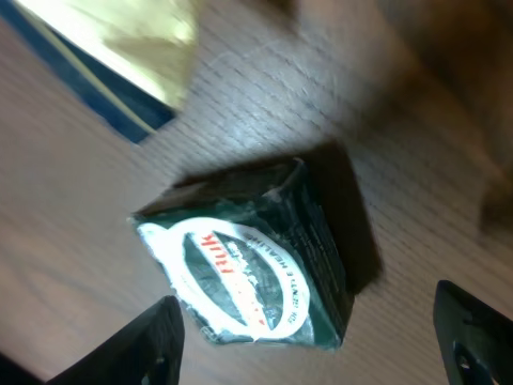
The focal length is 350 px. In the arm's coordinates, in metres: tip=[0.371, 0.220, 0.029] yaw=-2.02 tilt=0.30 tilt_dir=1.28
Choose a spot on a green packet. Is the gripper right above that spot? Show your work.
Green packet: at (233, 230)
Where the gripper would land: (312, 280)
Error right in the picture ≈ -0.025 m
Error up in the picture ≈ 0.015 m
Picture right, in the arm's axes = (cos(yaw), sin(yaw)) = (cos(-2.02), sin(-2.02)) = (-0.434, -0.901)
Picture up, in the arm's axes = (-sin(yaw), cos(yaw)) = (0.901, -0.434)
Move = error right × picture right + error up × picture up = -0.025 × (-0.434, -0.901) + 0.015 × (0.901, -0.434) = (0.024, 0.016) m
Goal = tip + move = (0.371, 0.220) + (0.024, 0.016) = (0.395, 0.236) m
Distance to move = √(0.024² + 0.016²) = 0.029 m
Lined up (within 0.02 m)? 0.029 ≥ 0.02, so no
